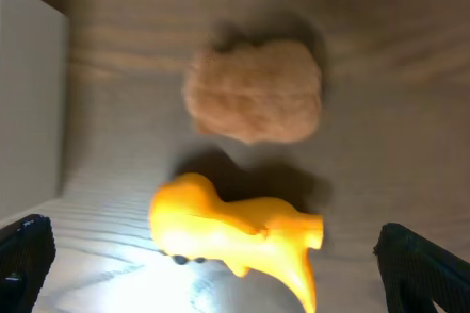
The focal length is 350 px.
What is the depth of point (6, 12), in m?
0.258
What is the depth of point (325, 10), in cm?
31.8
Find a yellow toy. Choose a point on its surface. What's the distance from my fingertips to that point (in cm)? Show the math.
Where the fingertips would meet: pixel (211, 247), depth ≈ 9.5 cm
Yellow toy: pixel (254, 233), depth ≈ 25.3 cm
Forward = object depth - fingertip depth = 25.3 - 9.5 = 15.8 cm
Right of the fingertips ≈ 3.1 cm
Down from the fingertips ≈ 4.8 cm
Total distance = √(forward² + right² + down²) = √(15.8² + 3.1² + 4.8²) = 16.8 cm
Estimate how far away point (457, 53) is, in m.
0.306
